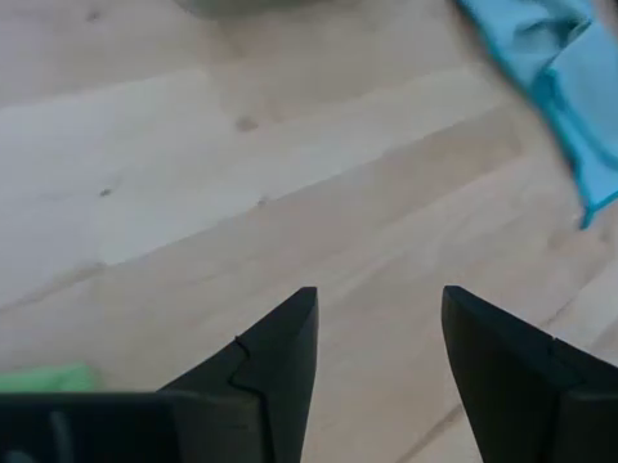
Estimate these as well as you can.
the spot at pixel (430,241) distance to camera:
30.9 centimetres
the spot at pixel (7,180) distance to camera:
21.4 centimetres
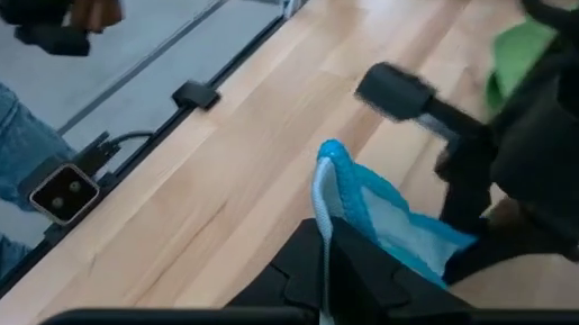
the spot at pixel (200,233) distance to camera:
28.6 centimetres
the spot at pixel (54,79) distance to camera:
231.7 centimetres
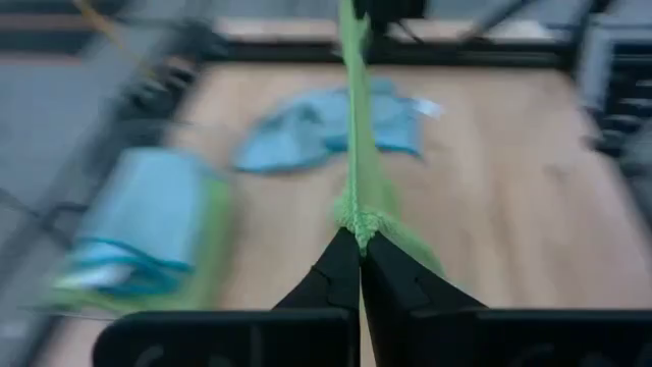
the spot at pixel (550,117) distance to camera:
57.0 centimetres
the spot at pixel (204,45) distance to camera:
73.9 centimetres
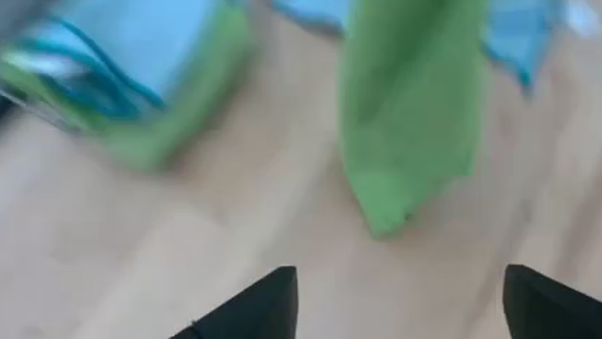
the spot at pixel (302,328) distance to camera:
38.5 centimetres
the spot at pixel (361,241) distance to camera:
41.2 centimetres
